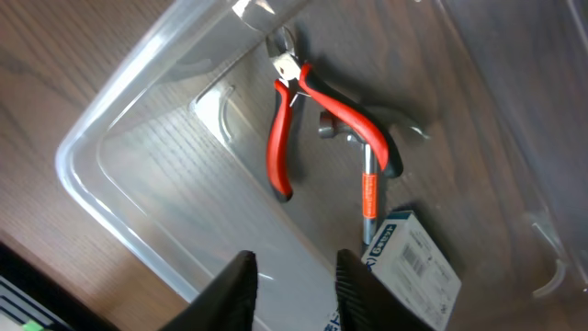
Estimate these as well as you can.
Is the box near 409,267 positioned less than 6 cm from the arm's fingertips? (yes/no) No
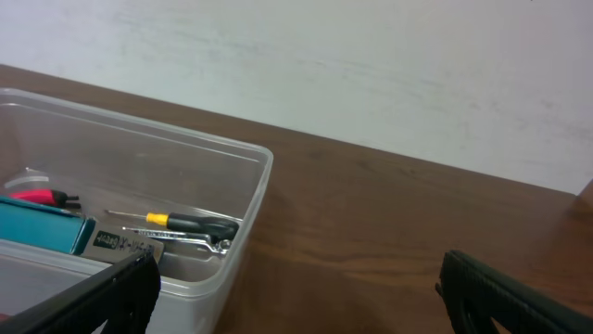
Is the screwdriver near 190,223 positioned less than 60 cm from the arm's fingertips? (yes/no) Yes
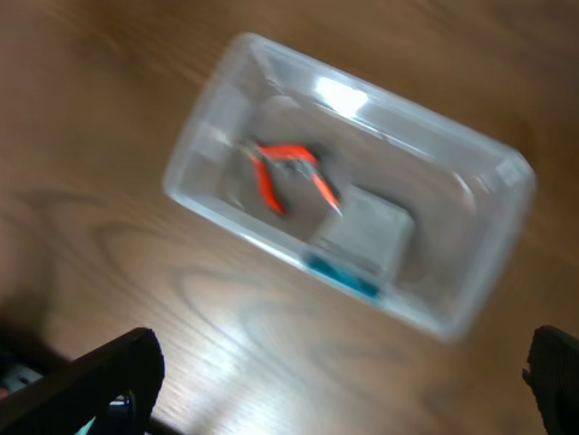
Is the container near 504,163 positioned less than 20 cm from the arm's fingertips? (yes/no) No
